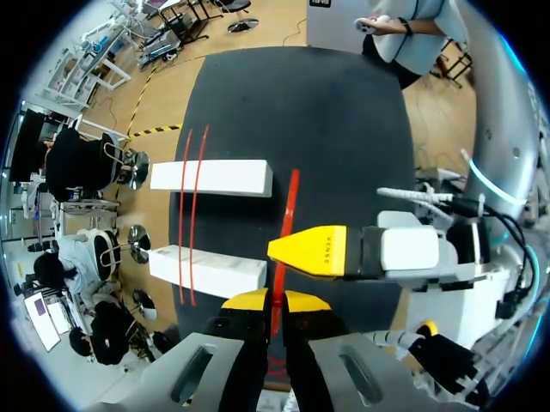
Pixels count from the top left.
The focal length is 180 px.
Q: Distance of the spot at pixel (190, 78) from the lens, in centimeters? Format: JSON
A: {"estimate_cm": 129.3}
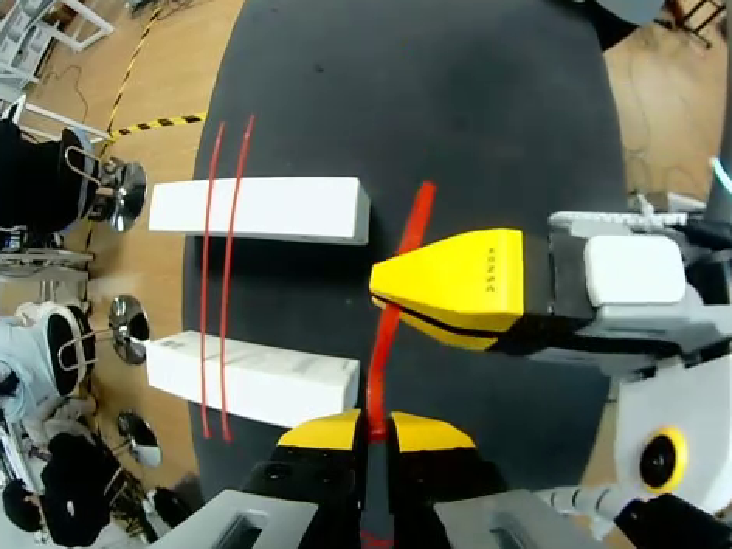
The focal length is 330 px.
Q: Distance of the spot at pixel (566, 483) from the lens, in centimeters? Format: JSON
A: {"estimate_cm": 39.7}
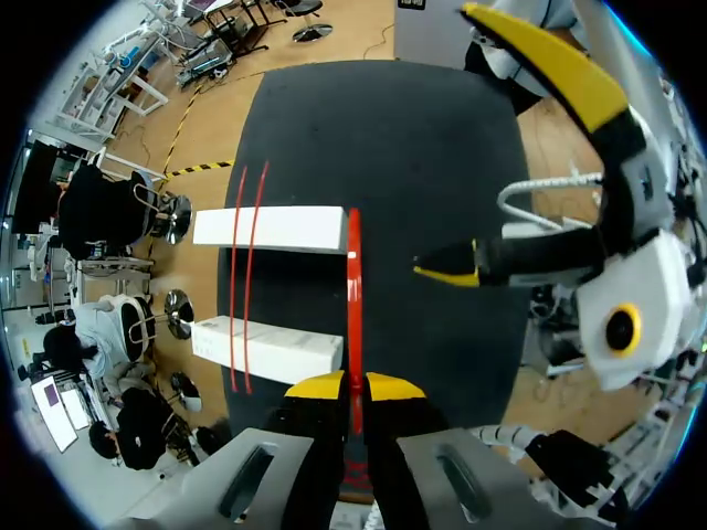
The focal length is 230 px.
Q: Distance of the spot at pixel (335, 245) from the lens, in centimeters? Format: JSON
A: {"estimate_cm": 32.7}
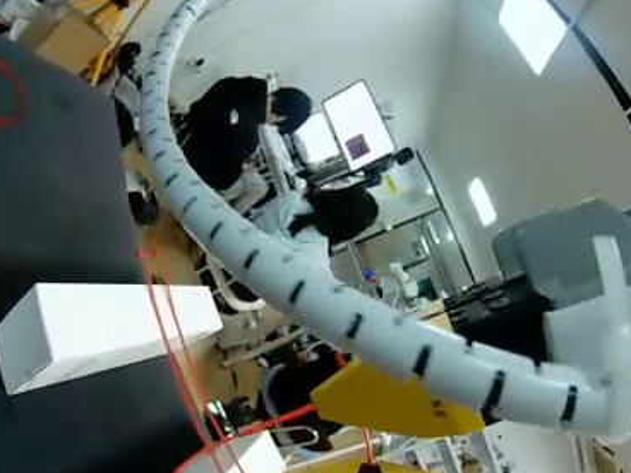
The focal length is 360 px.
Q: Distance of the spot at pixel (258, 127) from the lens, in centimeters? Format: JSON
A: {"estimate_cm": 155.1}
